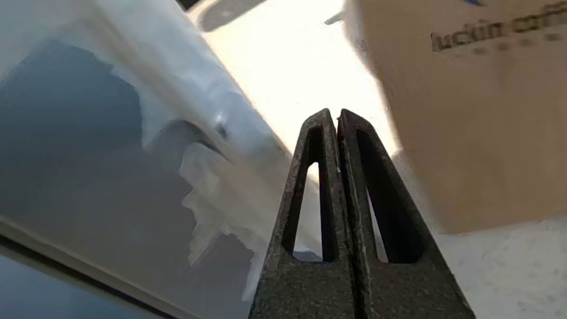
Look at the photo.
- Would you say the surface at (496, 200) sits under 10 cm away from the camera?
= No
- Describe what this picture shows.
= A dark two-fingered gripper points into a blurry scene with a brown printed bag or box on the right and a shiny, reflective grey surface on the left.
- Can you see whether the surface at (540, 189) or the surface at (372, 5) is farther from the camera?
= surface at (540, 189)
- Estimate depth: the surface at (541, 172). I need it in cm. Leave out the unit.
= 24.1
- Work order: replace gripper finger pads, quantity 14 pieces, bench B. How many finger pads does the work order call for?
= The work order calls for 14 pieces.
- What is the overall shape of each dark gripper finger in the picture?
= Long and tapered, narrowing toward the tip
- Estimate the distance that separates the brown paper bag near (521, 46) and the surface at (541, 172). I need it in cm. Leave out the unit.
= 8.1
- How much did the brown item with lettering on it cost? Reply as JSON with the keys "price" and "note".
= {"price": null, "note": "The price can't be told from the photo."}
